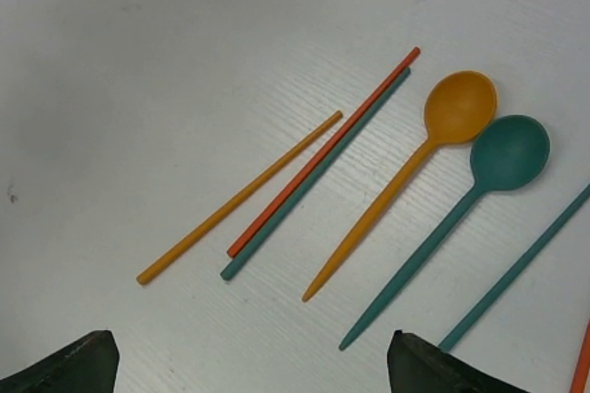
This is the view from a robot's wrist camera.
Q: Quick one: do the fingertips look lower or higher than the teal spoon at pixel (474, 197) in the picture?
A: lower
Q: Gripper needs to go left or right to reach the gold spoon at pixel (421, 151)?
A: right
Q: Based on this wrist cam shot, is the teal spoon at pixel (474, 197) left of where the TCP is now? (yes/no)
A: no
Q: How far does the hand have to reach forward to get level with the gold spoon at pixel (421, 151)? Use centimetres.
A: 19.0
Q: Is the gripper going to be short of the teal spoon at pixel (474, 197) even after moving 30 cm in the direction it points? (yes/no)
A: no
